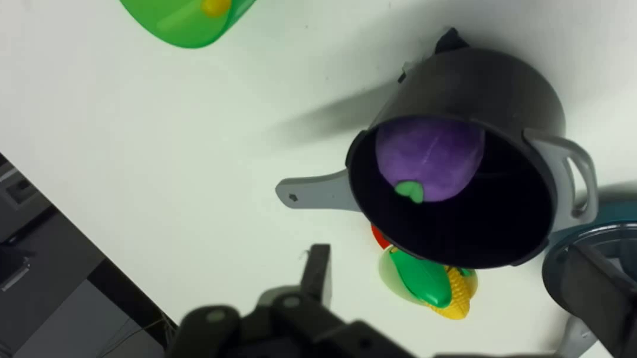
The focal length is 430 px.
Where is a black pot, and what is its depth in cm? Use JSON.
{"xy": [476, 230], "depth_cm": 27.2}
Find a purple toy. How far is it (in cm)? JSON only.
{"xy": [429, 148], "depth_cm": 22.6}
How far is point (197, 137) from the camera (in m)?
0.400
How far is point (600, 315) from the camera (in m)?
0.137
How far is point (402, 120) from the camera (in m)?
0.230
